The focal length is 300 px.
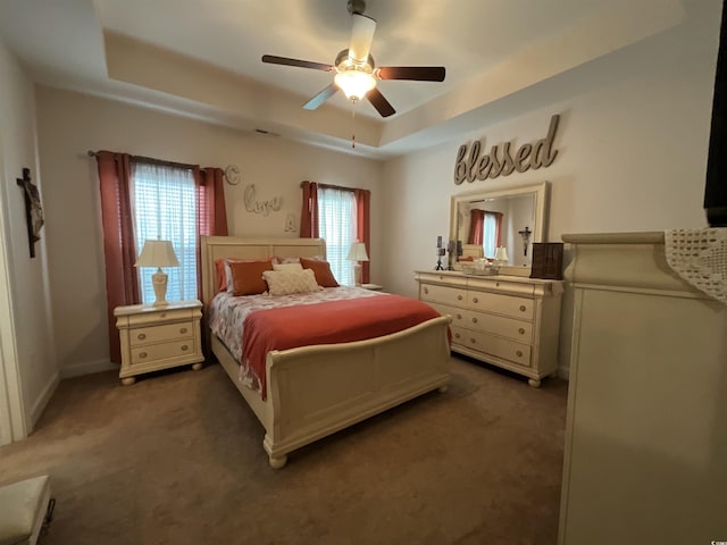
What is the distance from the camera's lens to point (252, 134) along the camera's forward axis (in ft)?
12.0

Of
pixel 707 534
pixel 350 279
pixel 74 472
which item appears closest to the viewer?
pixel 707 534

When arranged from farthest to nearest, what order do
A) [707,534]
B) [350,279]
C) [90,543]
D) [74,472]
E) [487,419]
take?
[350,279] → [487,419] → [74,472] → [90,543] → [707,534]

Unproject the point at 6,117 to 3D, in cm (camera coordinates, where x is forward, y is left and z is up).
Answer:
(196, 233, 101)

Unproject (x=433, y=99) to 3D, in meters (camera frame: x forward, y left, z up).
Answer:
(3.34, -0.78, 1.93)

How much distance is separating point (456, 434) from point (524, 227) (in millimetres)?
2202

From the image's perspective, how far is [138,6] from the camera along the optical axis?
82.2 inches

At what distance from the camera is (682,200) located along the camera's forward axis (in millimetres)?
2250

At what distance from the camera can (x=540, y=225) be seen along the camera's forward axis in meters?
3.01

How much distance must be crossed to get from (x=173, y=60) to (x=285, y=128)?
45.6 inches

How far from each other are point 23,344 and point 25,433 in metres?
0.57

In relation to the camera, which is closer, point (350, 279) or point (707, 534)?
point (707, 534)

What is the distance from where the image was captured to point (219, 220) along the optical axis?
11.2 ft

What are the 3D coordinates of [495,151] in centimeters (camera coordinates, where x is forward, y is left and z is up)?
(338, -149, 136)

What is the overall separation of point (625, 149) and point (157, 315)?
4336 mm

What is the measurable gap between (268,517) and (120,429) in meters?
1.37

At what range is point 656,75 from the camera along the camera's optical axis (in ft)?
7.61

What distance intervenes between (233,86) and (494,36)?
2.45m

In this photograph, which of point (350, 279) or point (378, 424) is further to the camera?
point (350, 279)

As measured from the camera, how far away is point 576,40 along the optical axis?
2.26 metres

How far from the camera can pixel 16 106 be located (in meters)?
2.17

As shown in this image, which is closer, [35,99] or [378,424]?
[378,424]

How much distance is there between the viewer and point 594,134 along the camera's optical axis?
8.71ft
